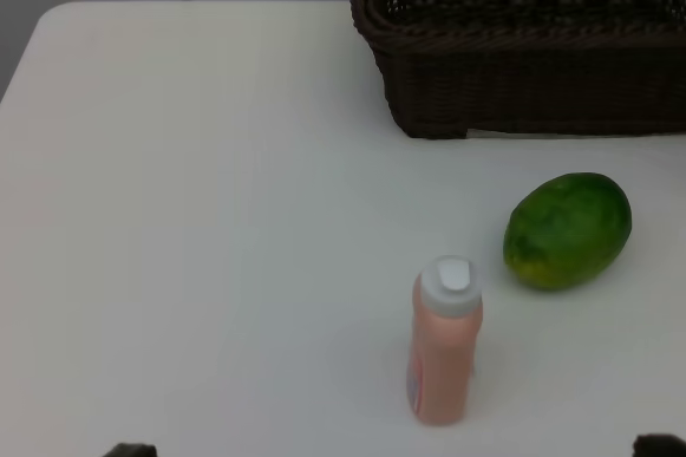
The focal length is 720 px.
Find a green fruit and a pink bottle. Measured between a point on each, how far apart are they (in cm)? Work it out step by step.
Green fruit: at (567, 230), depth ≈ 40.9 cm
Pink bottle: at (444, 344), depth ≈ 33.0 cm
Difference across the image ≈ 9.7 cm
Depth difference = 40.9 - 33.0 = 7.9 cm
Distance = sqrt(difference across the image^2 + depth difference^2) = sqrt(9.7^2 + 7.9^2) = 12.5 cm
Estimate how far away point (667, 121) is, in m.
0.523
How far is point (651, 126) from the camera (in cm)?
52.8
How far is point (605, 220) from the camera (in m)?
0.411
